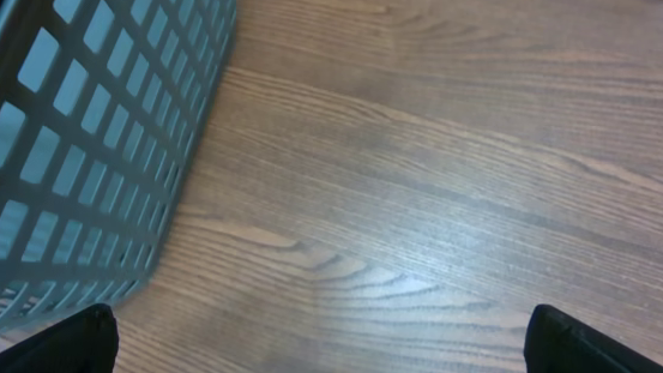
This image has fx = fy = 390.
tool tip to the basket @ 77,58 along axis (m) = 0.123
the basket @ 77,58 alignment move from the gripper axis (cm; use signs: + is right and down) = -11.3, -4.7
